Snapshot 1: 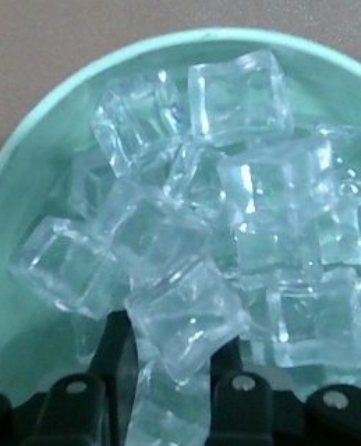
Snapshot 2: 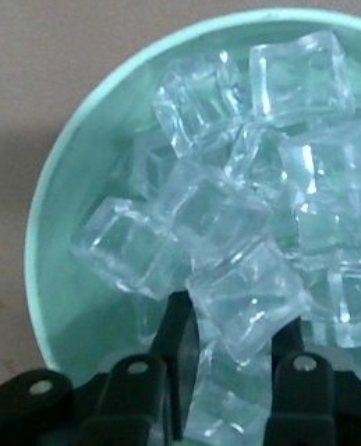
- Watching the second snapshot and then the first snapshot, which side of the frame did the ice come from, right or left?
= right
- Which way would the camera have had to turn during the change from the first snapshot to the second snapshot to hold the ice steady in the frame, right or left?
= right
